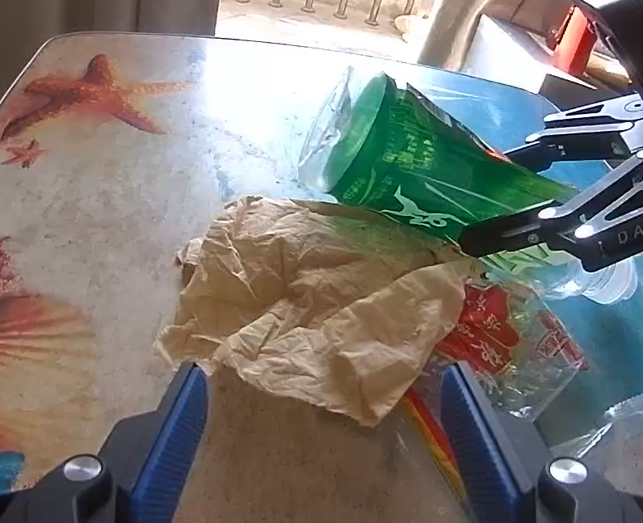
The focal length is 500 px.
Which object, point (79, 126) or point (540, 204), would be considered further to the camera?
point (79, 126)

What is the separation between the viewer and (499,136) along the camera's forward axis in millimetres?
449

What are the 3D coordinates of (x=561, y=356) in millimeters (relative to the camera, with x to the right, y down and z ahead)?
(133, 53, 250)

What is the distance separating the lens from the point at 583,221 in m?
0.182

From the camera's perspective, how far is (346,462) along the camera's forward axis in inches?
7.84

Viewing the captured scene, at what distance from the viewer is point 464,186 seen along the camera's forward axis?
8.52 inches

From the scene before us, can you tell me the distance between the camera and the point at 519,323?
0.250 meters

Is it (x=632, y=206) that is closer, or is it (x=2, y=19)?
(x=632, y=206)

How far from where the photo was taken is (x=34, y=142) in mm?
297

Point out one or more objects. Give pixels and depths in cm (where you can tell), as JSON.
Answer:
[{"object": "red flask", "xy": [575, 41], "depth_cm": 88.2}, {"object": "clear plastic bag", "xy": [640, 453]}, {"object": "bottle", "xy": [422, 179], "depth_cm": 21.7}, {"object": "red-printed clear wrapper", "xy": [511, 356]}, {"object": "crumpled tan paper", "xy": [317, 308], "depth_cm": 20.3}, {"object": "beach-print table", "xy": [59, 212], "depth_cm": 25.9}]

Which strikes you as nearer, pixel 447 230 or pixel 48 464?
pixel 48 464

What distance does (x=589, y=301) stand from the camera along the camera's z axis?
0.310 metres

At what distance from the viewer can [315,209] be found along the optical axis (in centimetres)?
22.9

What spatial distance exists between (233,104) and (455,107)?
22.6 centimetres

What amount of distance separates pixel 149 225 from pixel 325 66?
282 millimetres

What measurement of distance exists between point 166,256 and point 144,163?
8.5 cm

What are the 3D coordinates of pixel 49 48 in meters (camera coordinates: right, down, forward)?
(-0.264, -0.206, 0.399)

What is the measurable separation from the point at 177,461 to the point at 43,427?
0.410 ft
